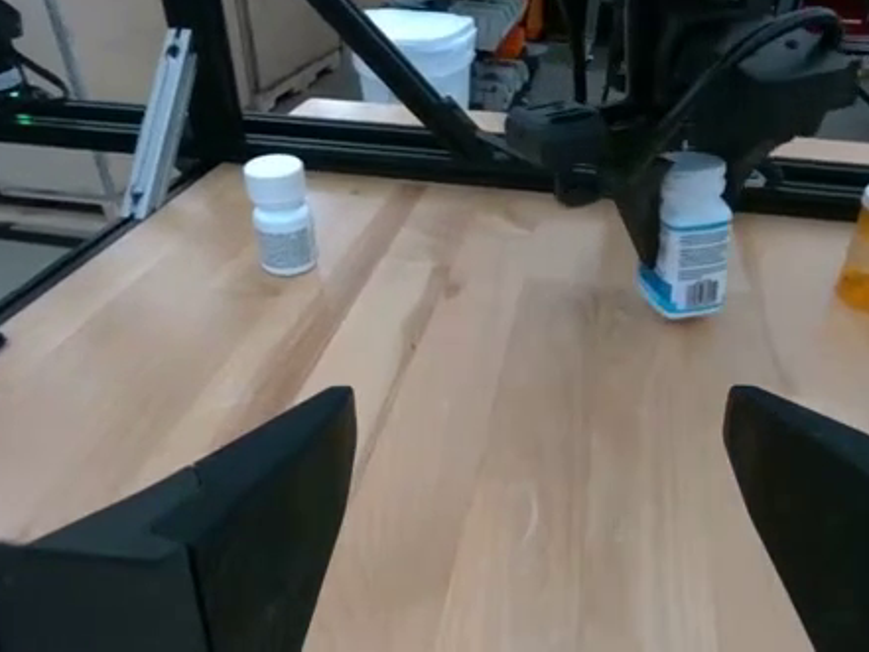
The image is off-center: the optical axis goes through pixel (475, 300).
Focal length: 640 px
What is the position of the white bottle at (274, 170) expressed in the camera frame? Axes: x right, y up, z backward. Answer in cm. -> (-11.7, 7.5, -36.4)
